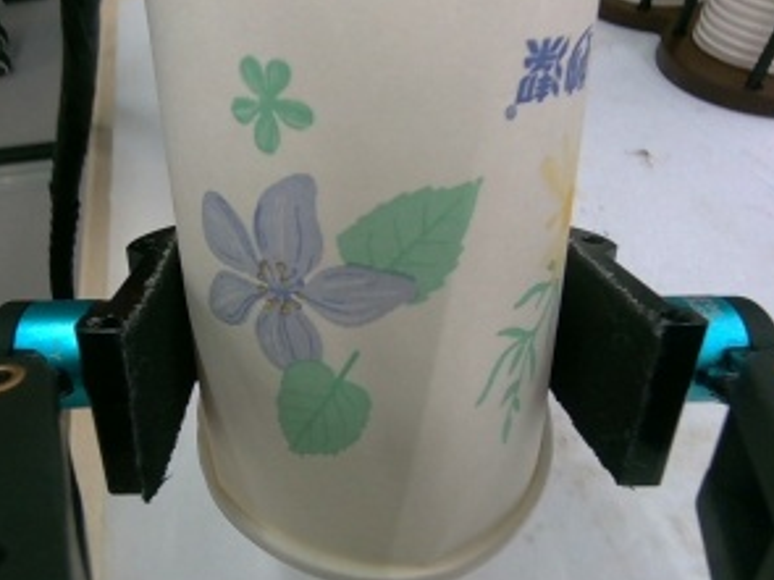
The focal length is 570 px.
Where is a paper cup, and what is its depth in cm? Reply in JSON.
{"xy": [371, 103], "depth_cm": 6.4}
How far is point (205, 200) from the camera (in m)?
0.077
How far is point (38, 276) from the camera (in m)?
1.205
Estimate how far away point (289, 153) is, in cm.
6.8
